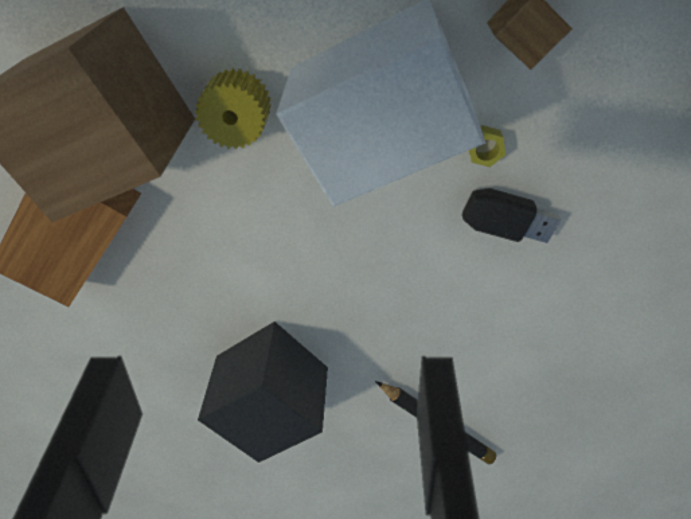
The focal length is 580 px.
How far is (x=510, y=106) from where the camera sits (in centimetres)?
21.1

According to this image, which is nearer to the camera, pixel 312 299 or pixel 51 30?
pixel 51 30

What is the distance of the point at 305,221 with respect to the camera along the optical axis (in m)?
0.246

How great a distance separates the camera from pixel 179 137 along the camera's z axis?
20.3 cm

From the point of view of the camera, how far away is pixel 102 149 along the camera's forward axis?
179 mm

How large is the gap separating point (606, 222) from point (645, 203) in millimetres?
16

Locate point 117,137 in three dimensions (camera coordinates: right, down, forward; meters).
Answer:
(-0.069, -0.037, 0.176)

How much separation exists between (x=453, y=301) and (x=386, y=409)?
83 millimetres

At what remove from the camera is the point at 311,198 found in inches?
9.39

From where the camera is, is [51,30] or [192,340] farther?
[192,340]

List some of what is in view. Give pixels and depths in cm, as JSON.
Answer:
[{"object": "gear", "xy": [237, 98], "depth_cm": 19.7}, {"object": "cube", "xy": [529, 26], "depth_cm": 17.8}, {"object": "plug", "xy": [508, 217], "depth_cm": 22.9}, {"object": "block", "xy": [379, 105], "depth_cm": 16.8}, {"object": "nut", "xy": [494, 152], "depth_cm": 21.9}]

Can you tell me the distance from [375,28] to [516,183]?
84 mm

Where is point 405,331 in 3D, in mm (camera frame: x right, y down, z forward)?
(29, 35, 282)

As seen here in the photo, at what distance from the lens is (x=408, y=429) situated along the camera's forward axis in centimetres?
32.8

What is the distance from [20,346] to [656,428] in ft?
1.109

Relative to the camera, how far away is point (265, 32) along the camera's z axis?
19.9 cm

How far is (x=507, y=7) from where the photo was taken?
0.606 feet
